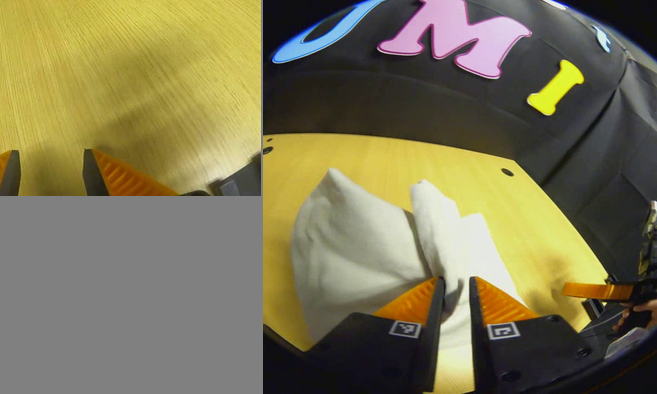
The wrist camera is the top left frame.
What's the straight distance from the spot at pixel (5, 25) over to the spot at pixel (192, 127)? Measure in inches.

12.5

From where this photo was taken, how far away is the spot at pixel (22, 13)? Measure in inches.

11.4

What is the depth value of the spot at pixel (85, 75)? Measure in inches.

8.9

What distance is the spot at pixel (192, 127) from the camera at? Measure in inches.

7.4

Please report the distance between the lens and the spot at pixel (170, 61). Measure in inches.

8.6

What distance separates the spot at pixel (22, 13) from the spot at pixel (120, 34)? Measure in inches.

7.1

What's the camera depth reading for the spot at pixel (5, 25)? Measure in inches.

11.3

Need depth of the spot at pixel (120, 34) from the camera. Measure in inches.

9.4

